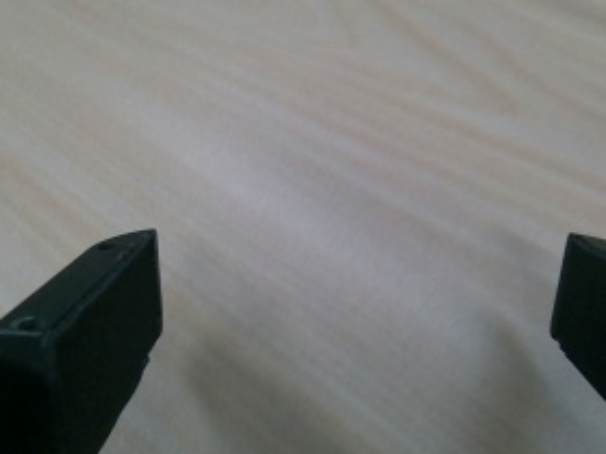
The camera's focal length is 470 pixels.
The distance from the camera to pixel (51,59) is 15.8 cm.
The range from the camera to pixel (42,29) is 16.6 cm.
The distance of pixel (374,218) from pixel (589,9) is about 11.7 cm.
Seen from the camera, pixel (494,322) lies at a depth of 11.4 cm.
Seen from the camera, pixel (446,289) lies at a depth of 11.8 cm.
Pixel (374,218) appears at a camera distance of 12.7 cm.
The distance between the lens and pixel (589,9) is 16.3 cm.
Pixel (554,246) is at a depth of 12.2 cm.
